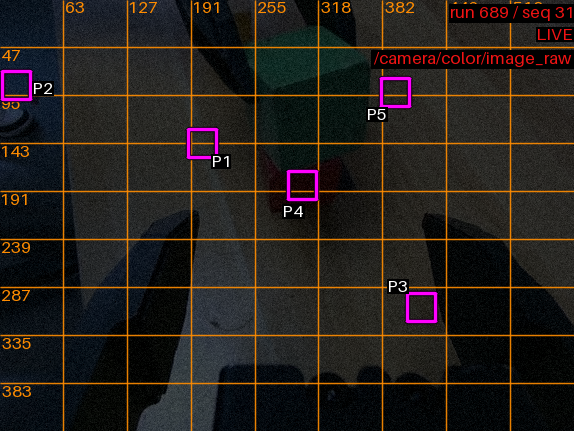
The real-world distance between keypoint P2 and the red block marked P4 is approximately 148 cm.
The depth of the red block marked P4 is 22 cm.
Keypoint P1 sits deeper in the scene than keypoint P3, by 5 cm.
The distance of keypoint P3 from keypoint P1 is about 17 cm.
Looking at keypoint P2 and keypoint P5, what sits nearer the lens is keypoint P5.
